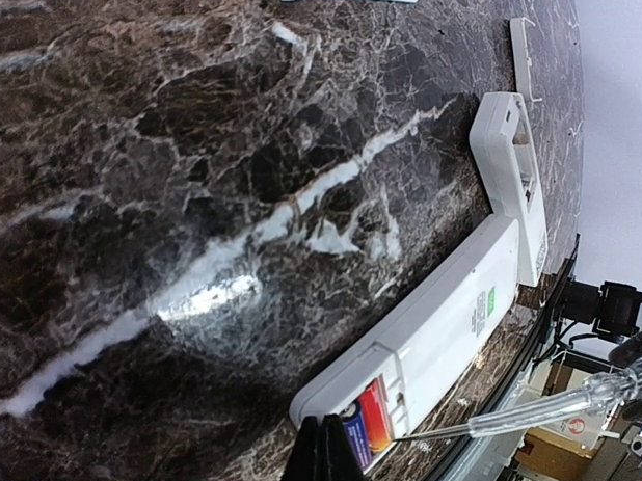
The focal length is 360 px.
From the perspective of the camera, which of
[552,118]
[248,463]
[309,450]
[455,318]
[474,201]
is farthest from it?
[552,118]

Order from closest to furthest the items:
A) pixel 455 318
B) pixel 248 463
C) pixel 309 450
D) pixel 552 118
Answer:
pixel 309 450 < pixel 248 463 < pixel 455 318 < pixel 552 118

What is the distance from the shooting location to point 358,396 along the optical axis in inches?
3.96

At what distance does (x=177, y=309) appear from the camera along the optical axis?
7.0 centimetres

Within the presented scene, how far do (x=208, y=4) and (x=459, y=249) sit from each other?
133 mm

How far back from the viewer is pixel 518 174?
0.469 ft

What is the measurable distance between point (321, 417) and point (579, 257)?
758 millimetres

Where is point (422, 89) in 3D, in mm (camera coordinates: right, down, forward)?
(36, -54, 116)

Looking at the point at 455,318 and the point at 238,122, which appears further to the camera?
the point at 455,318

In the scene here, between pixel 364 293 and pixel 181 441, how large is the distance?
7.1cm

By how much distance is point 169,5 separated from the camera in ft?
0.181

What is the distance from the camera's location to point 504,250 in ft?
0.520

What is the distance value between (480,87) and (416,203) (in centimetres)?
7.8

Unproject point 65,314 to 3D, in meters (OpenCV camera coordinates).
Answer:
(-0.048, 0.014, 0.054)

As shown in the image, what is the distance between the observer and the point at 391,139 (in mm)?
108

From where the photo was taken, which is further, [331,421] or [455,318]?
[455,318]

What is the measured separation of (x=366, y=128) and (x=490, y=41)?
0.121 m

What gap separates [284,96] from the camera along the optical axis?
79 mm

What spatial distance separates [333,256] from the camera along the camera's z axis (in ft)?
0.330

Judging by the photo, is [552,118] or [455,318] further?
[552,118]

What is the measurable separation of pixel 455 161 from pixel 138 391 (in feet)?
0.459

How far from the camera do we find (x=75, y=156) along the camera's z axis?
0.051m

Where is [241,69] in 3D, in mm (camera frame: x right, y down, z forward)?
(-17, -37, 69)
